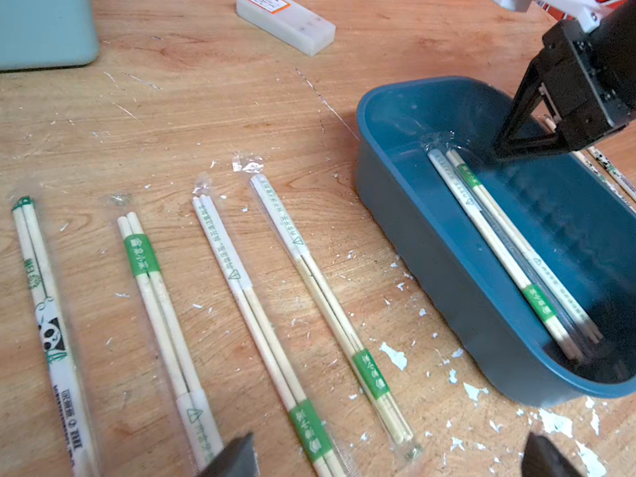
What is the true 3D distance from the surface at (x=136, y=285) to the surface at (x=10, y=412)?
7.2 centimeters.
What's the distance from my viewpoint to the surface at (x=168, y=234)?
25.8 centimeters.
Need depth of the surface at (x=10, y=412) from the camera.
19.4 centimeters.
